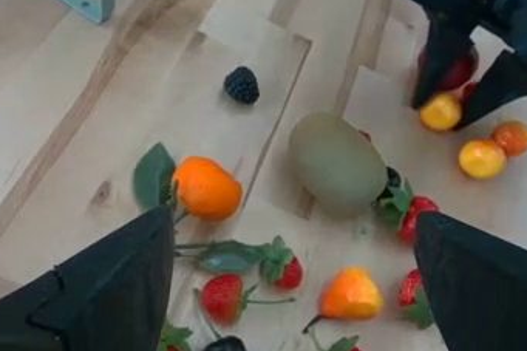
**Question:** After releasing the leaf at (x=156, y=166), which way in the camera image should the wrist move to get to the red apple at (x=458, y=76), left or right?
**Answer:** right

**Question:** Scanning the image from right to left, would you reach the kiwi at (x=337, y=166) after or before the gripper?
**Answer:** before

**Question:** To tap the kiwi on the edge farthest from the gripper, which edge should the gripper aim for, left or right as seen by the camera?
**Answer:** right

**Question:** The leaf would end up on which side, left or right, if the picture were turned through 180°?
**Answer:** right

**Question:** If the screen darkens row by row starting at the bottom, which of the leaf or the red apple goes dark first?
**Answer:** the leaf

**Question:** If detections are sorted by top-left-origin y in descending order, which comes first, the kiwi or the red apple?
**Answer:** the kiwi

